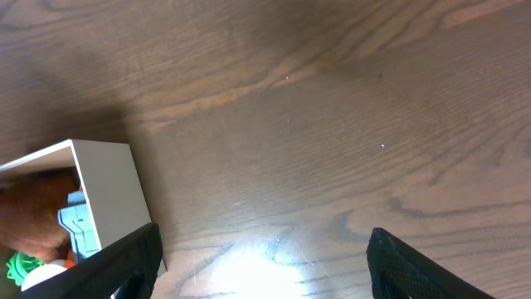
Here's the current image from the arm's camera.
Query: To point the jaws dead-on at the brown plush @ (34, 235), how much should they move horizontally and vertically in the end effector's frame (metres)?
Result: Move the gripper 0.262m left and 0.146m down.
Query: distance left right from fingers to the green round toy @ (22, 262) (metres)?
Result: Maybe 0.304m left.
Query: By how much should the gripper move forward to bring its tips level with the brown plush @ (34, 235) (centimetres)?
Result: Approx. 16.2cm.
